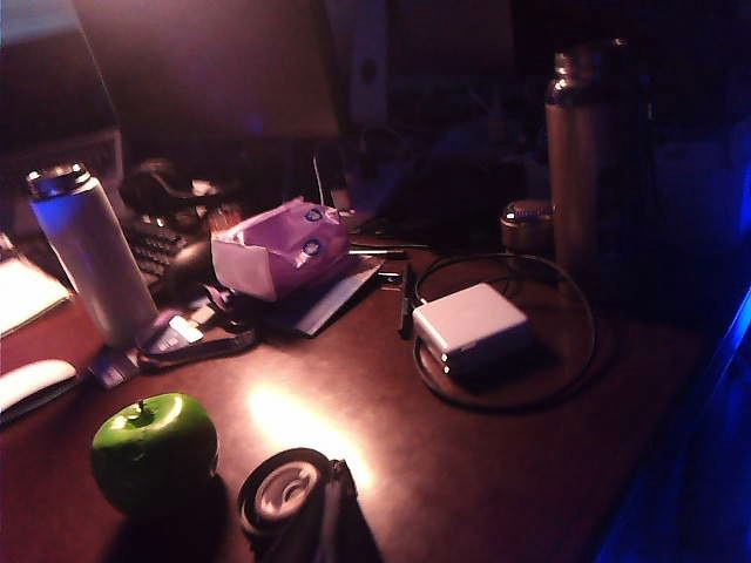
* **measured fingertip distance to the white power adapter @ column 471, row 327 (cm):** 36
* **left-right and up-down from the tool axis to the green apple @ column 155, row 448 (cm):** left by 14; down by 19
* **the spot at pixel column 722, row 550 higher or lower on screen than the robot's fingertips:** lower
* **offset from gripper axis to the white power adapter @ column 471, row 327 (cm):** right by 8; down by 19
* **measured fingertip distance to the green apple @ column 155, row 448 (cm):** 29
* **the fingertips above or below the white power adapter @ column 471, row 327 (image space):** below
